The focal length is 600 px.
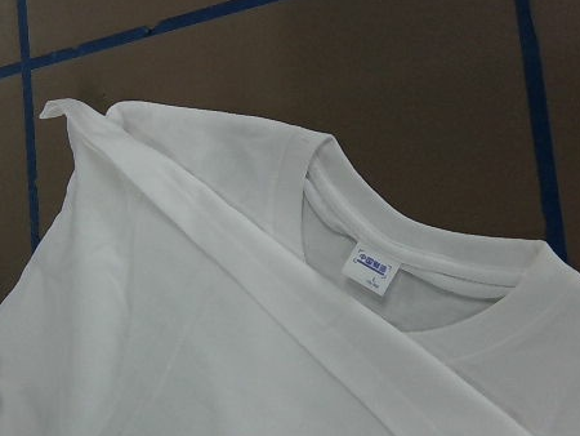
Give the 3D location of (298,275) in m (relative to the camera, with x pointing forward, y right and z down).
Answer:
(0.403, 0.005, 0.039)

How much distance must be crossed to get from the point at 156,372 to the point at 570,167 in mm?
309

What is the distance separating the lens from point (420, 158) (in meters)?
0.380

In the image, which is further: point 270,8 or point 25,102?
point 25,102

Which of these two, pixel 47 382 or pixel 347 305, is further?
pixel 47 382

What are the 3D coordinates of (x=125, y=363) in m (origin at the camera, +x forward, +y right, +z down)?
(0.447, -0.124, 0.109)

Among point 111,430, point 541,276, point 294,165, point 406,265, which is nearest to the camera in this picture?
point 541,276

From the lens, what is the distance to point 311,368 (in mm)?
399

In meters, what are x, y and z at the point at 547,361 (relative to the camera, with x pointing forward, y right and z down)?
(0.352, 0.147, 0.082)

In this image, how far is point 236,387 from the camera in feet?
1.366

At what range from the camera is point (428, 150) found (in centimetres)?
37.8

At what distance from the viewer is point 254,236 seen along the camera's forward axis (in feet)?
1.359

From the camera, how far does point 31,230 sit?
0.488 metres

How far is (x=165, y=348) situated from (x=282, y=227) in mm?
127

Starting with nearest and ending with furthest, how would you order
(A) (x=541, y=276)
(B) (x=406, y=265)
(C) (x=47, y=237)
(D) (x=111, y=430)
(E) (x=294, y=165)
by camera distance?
(A) (x=541, y=276) → (B) (x=406, y=265) → (E) (x=294, y=165) → (D) (x=111, y=430) → (C) (x=47, y=237)

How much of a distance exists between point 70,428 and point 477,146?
36.4 centimetres

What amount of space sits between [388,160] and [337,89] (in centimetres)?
6.0

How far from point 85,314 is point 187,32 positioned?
0.230 meters

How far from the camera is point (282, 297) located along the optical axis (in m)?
0.407

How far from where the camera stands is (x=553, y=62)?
0.355 m

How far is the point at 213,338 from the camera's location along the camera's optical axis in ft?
1.391

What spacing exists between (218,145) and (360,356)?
0.175 m

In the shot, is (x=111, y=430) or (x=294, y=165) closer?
(x=294, y=165)
